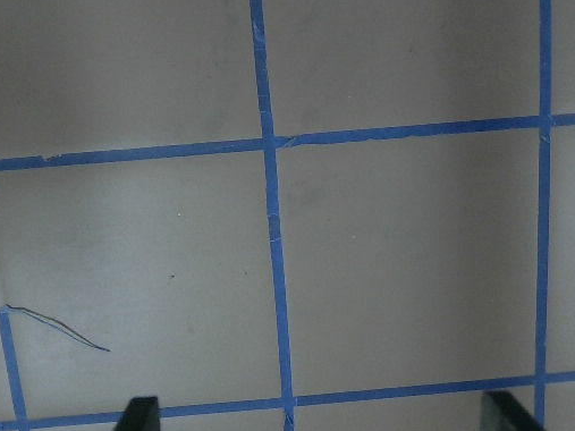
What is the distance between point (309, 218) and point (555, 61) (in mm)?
246

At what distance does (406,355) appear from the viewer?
0.490m

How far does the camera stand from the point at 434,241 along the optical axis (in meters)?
0.471

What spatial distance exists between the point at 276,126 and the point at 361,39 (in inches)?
3.94

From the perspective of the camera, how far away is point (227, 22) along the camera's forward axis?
0.430m

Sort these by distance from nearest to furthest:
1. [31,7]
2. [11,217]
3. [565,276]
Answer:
[31,7]
[11,217]
[565,276]

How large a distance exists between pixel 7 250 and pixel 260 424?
0.909ft

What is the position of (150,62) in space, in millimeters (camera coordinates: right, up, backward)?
(-113, 126, -432)

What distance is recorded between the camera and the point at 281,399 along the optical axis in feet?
1.612

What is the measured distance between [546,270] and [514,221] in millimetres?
56

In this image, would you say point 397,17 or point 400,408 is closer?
point 397,17

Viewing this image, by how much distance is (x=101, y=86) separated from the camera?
0.433m

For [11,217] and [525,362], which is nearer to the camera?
[11,217]

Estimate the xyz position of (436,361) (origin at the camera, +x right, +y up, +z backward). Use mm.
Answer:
(138, -135, -492)

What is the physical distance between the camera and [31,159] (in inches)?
17.36

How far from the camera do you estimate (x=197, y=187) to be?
45.2 cm

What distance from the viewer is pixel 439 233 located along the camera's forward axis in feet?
1.543

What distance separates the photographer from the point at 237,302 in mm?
472

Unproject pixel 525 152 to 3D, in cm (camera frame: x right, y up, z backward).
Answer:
(20.6, 5.5, -46.1)

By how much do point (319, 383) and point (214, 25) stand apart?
32.9cm

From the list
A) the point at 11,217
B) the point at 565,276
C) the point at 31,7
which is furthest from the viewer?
the point at 565,276

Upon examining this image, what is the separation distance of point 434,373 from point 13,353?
38.6 cm

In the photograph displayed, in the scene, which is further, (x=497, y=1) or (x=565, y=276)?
(x=565, y=276)
